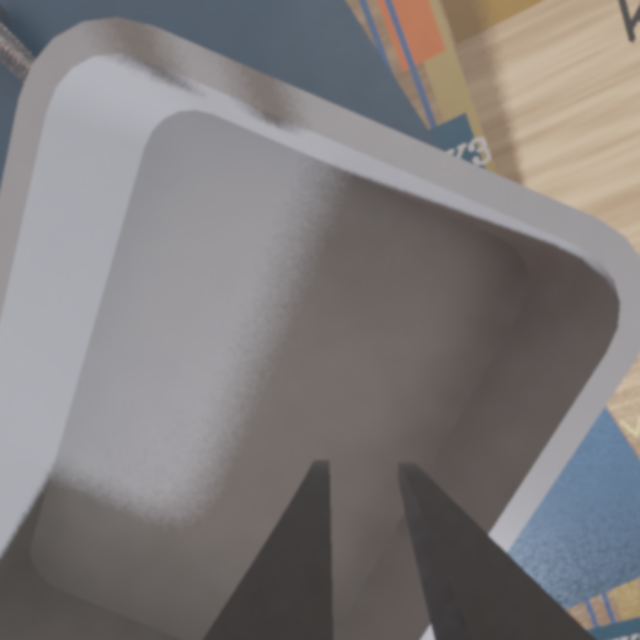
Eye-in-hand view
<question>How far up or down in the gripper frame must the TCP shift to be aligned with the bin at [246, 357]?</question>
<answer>0.5 cm up</answer>
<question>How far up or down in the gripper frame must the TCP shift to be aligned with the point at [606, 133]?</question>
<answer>9.3 cm up</answer>
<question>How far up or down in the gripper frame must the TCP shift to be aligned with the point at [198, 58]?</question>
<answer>10.0 cm up</answer>
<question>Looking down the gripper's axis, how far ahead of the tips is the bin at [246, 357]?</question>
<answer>around 7.1 cm</answer>
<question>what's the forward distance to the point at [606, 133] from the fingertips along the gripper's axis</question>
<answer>around 6.7 cm</answer>
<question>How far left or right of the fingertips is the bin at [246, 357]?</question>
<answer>4.4 cm to the left</answer>
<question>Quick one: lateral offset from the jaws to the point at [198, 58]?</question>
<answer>4.1 cm to the left</answer>
